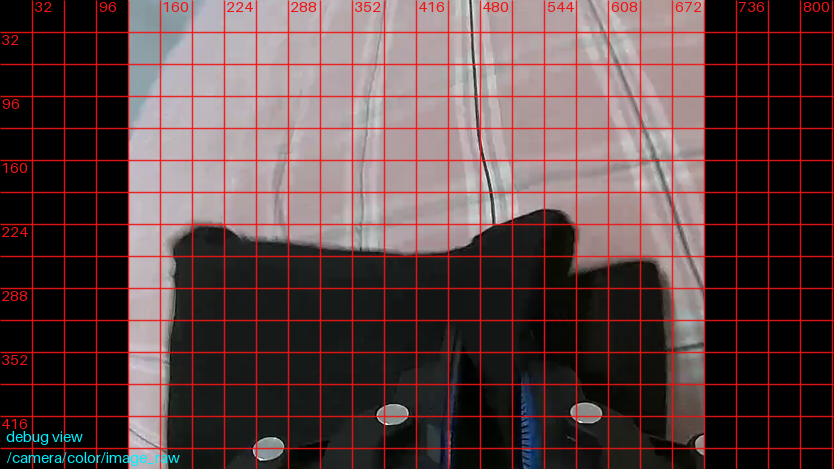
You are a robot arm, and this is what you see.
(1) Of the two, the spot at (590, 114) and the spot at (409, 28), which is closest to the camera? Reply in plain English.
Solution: Of the spot at (409, 28) and the spot at (590, 114), the one nearer the lens is the spot at (590, 114).
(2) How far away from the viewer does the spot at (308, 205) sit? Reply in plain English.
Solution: The distance between the lens and the spot at (308, 205) is 12.7 inches.
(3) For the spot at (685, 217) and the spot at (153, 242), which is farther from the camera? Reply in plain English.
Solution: Given the spot at (685, 217) and the spot at (153, 242), the farther one from the lens is the spot at (153, 242).
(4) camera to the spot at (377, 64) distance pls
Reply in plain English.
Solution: From the viewpoint of this photo, the spot at (377, 64) is 13.6 inches away.
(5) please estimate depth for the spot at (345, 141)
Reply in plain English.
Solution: Looking through the camera, the spot at (345, 141) is about 12.8 inches away.
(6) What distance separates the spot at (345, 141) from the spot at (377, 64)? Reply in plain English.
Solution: A string stretched from the spot at (345, 141) to the spot at (377, 64) would measure 3.2 inches.
